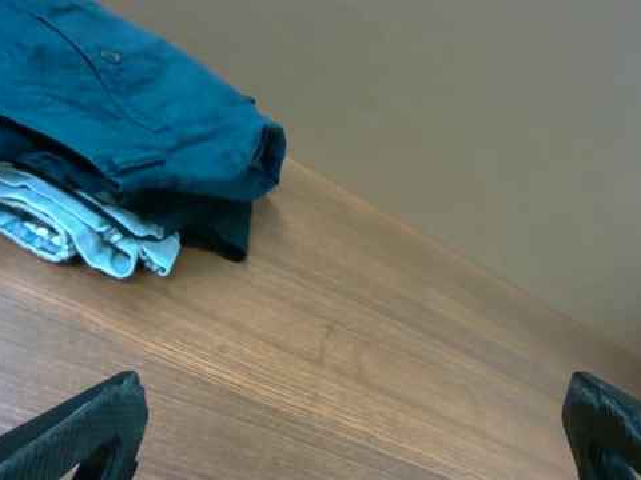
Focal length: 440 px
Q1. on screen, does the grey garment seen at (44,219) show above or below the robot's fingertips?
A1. Above

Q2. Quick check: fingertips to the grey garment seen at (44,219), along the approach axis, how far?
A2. 17.0 cm

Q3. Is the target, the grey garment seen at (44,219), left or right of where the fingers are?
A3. Left

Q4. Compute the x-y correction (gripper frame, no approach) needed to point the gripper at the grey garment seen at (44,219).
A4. Left 19.2 cm and down 3.1 cm

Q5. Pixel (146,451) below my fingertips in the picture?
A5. Yes

